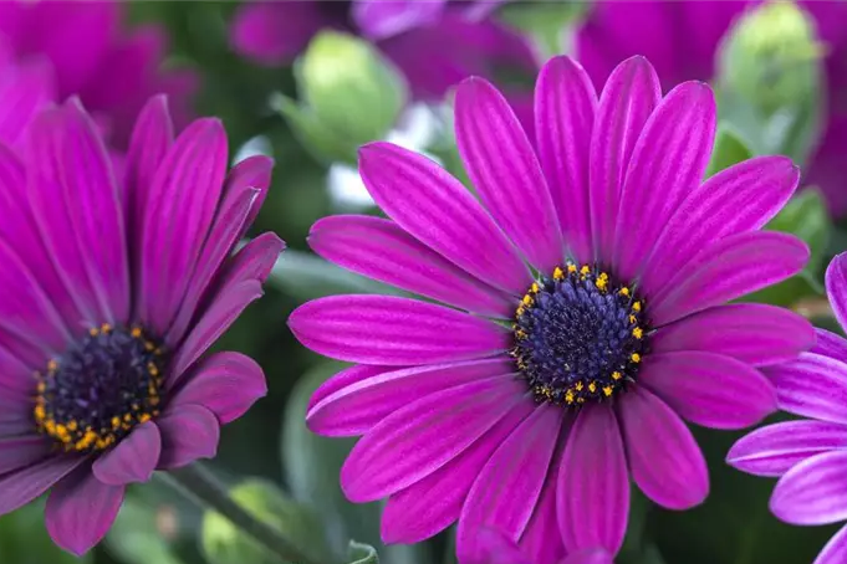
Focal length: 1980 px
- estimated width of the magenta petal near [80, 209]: 9 mm.
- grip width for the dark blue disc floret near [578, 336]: 14 mm.
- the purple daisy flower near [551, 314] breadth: 53 mm.
